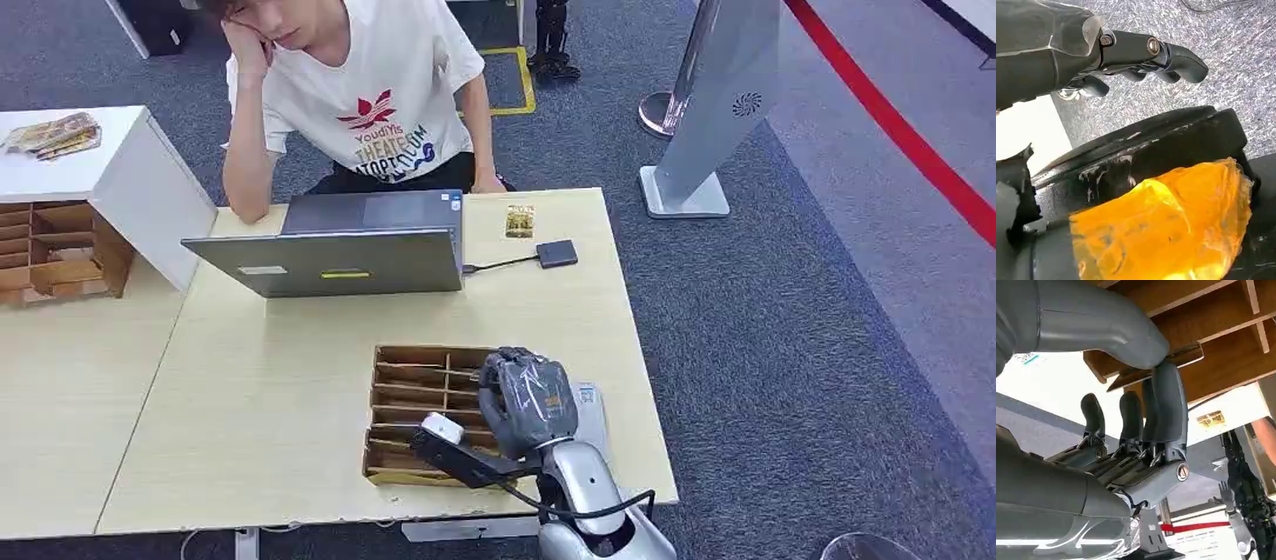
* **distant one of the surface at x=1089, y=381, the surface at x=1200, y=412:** the surface at x=1200, y=412
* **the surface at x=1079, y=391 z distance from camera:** 38.2 centimeters
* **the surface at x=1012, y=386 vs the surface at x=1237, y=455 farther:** the surface at x=1237, y=455
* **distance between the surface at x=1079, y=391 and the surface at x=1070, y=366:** 5.5 centimeters
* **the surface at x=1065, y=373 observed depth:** 34.4 centimeters
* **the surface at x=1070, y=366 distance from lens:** 33.3 centimeters
